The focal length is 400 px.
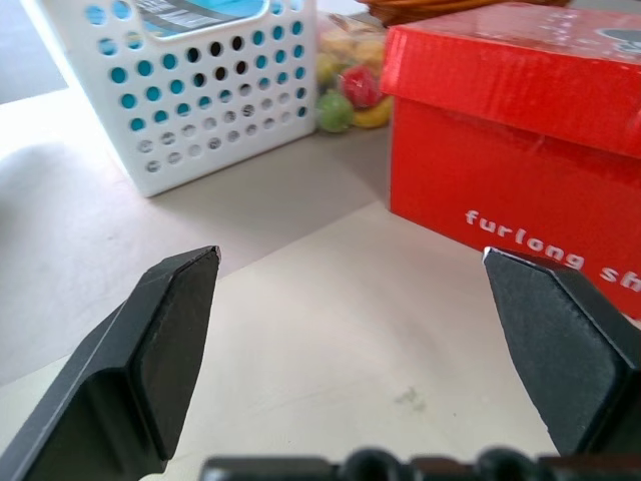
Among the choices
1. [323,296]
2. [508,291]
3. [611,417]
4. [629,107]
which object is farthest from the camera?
[323,296]

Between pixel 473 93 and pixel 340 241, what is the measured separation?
10.1 centimetres

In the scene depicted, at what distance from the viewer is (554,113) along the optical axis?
0.15 m

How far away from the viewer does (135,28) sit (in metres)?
0.20

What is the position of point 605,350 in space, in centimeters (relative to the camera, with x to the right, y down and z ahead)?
(4.5, 1.7, 6.1)

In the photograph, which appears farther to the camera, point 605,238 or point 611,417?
point 605,238

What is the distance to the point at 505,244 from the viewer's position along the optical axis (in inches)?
7.83

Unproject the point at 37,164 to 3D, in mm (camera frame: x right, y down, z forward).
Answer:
(-232, -63, 320)

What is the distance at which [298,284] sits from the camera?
0.20 meters

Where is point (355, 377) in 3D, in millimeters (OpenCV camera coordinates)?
(14, 56, 161)

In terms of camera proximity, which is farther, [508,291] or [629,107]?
[629,107]

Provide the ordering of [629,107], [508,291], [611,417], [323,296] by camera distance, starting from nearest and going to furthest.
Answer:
[611,417] → [508,291] → [629,107] → [323,296]

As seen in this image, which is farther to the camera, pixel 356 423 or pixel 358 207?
pixel 358 207

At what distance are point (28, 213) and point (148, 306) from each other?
26.4 cm

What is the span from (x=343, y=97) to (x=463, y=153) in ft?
0.46

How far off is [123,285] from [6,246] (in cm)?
9.8

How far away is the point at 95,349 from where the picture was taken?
6.2 cm

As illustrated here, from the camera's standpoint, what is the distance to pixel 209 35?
0.738 ft

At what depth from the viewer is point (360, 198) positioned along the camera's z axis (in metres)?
0.25

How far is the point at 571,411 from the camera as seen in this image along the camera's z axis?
6.8 cm

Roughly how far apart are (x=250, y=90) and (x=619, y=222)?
21.7 cm

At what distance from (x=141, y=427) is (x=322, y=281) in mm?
142

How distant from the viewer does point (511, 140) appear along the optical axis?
168 mm
